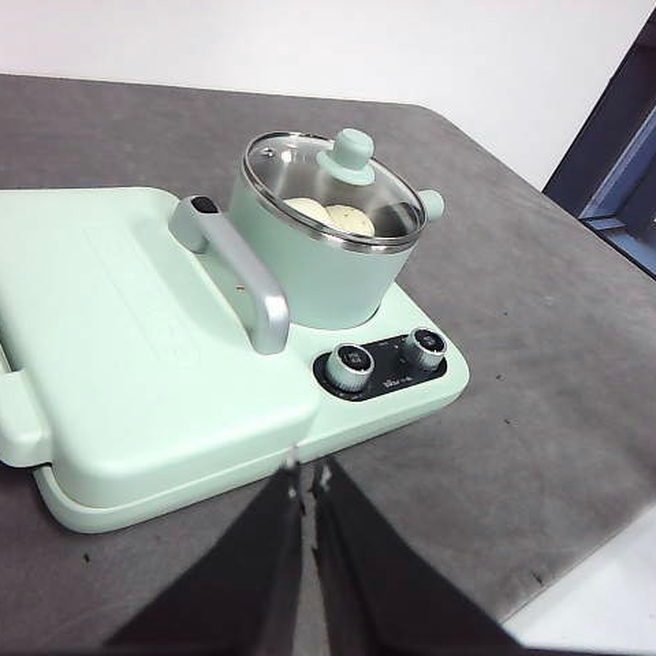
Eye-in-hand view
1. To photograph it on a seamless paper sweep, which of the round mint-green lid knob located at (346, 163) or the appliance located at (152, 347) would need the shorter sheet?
the round mint-green lid knob
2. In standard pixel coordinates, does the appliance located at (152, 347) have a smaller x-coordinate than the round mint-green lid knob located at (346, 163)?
yes
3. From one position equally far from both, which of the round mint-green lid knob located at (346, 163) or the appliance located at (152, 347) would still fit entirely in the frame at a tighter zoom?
the round mint-green lid knob
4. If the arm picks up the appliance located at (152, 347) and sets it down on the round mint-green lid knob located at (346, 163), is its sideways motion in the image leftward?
no
